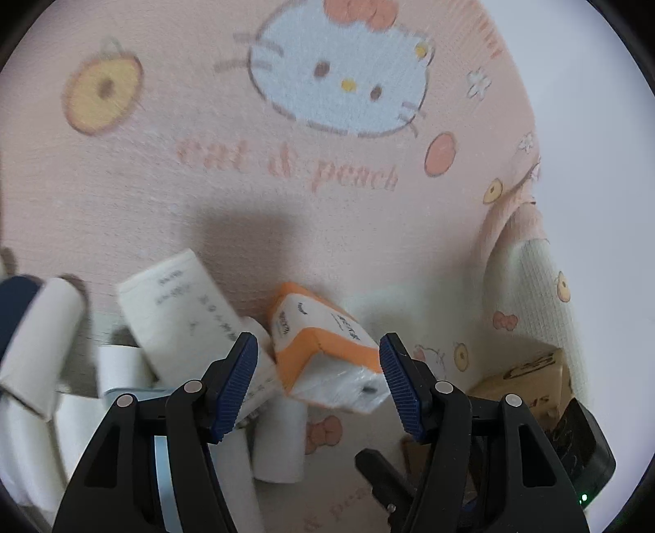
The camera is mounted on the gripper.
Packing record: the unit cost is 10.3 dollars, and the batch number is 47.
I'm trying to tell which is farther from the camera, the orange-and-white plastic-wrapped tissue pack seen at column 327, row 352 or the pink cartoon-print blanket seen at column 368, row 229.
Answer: the pink cartoon-print blanket
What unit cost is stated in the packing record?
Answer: The stated unit cost is 10.3 dollars.
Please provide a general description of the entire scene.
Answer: A pale pink cloth with cartoon prints is spread across a light surface, and an orange-and-white package rests on it among several white cylindrical objects. Two black gripper fingers with dark blue pads reach in from the bottom of the view. A brown item is partly visible behind the gripper on the right.
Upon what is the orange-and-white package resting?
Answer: On the pink printed cloth
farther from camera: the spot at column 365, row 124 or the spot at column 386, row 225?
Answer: the spot at column 386, row 225
